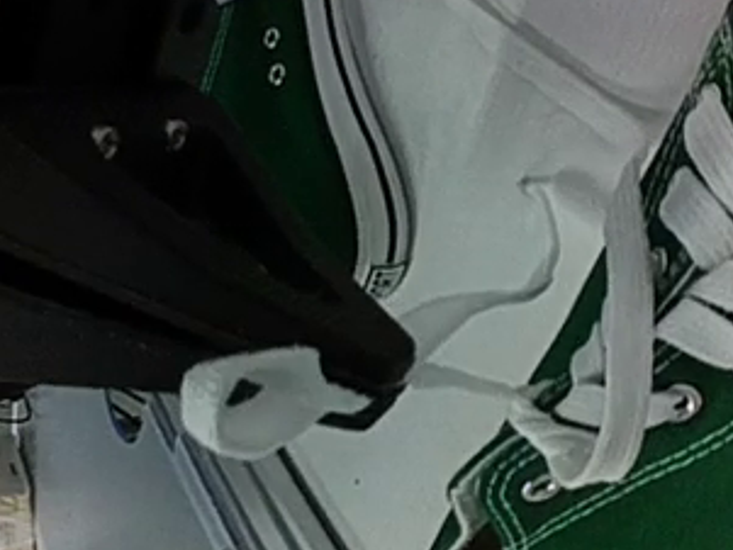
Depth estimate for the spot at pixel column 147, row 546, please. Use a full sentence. The spot at pixel column 147, row 546 has a depth from the camera of 560 mm.
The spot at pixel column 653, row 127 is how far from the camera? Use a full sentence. The estimated depth of the spot at pixel column 653, row 127 from the camera is 221 mm.
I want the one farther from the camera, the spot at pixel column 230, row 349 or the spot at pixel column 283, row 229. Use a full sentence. Of the spot at pixel column 230, row 349 and the spot at pixel column 283, row 229, the more remote from the camera is the spot at pixel column 283, row 229.
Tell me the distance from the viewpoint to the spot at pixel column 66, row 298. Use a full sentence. Along the camera's viewing axis, the spot at pixel column 66, row 298 is 135 mm out.
